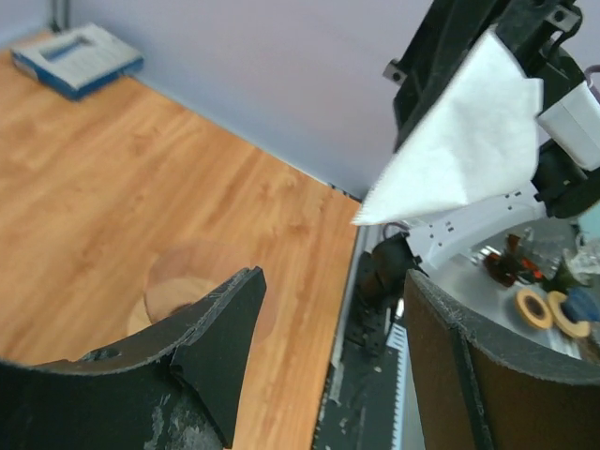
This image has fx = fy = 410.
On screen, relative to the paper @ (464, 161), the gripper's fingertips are lower.
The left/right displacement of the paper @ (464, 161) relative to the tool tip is 0.068 metres to the right.
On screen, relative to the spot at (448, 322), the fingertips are higher.
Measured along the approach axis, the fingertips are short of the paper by 0.075 metres.
